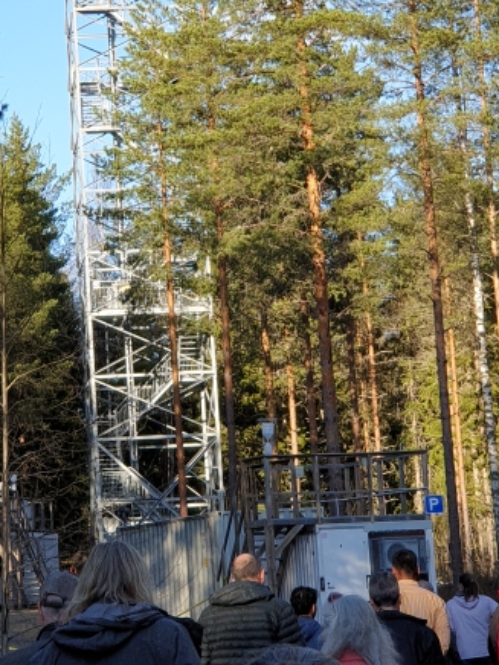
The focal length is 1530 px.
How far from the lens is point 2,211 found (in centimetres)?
4176

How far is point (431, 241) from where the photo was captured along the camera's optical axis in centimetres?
3322

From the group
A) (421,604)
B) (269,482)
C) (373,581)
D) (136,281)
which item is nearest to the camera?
(373,581)

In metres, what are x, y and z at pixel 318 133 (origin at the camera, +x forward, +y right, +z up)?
(31.27, 1.41, 4.07)

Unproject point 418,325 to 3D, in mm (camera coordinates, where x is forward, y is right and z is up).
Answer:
(49376, 5378, 243)

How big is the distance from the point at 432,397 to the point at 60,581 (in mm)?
53738

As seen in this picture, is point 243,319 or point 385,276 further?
point 243,319

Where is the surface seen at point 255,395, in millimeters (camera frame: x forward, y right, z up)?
(63221, 233, -2571)

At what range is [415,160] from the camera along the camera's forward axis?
3263 centimetres

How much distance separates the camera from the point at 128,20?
42.9 meters

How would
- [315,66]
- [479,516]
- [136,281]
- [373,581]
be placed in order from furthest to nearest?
1. [479,516]
2. [136,281]
3. [315,66]
4. [373,581]

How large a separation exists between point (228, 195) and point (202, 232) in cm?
725

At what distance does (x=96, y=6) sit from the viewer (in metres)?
43.5

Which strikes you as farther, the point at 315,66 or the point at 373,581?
the point at 315,66

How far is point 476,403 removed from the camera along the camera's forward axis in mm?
53635

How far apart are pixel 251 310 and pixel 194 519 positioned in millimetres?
13902

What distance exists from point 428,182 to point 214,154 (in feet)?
19.1

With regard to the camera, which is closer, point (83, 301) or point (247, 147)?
point (247, 147)

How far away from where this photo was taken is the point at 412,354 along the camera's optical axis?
57.7 m

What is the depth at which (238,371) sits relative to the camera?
60.5m

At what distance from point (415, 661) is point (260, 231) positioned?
24.4m

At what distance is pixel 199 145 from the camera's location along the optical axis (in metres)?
38.2

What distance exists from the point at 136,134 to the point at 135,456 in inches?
350
